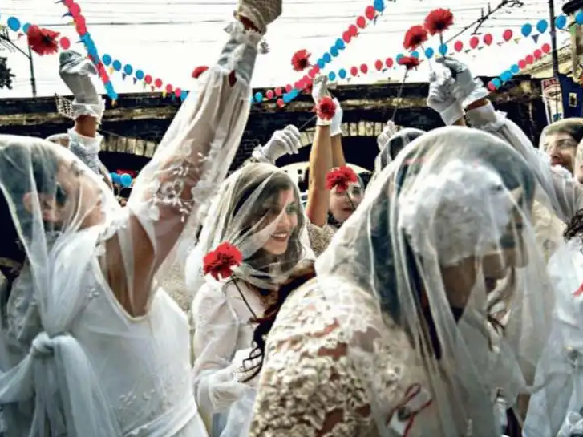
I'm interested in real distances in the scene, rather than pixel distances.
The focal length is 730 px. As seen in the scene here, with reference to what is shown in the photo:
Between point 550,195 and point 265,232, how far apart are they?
1.13 m

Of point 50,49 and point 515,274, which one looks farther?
point 50,49

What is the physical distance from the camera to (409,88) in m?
15.5

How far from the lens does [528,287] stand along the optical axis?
1624 millimetres

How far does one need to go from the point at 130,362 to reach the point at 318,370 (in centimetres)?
69

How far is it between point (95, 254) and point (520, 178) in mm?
1091

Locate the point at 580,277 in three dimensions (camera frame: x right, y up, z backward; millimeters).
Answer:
(1116, -226, -2817)

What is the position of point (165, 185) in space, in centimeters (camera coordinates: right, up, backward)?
(-32, 8, -187)

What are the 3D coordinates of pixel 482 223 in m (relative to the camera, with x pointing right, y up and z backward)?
(0.39, -0.01, -1.51)

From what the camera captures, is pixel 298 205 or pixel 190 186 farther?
pixel 298 205

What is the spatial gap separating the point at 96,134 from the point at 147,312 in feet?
8.79

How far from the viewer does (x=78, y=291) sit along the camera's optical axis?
6.30 ft

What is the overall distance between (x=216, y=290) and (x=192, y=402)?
2.41 ft

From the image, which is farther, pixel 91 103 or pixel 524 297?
pixel 91 103

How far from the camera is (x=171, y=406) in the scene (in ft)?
6.76

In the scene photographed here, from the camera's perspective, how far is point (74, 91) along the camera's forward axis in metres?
4.21

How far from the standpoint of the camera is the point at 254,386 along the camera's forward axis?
8.37 feet

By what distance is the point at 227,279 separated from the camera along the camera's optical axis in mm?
2917

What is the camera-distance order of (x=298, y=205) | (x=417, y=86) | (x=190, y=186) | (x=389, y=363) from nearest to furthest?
(x=389, y=363)
(x=190, y=186)
(x=298, y=205)
(x=417, y=86)

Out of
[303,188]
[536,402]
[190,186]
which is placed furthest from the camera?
[303,188]

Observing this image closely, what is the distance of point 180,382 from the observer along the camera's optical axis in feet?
6.93

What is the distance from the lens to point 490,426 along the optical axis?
1.54 m

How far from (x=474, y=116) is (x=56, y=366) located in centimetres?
237
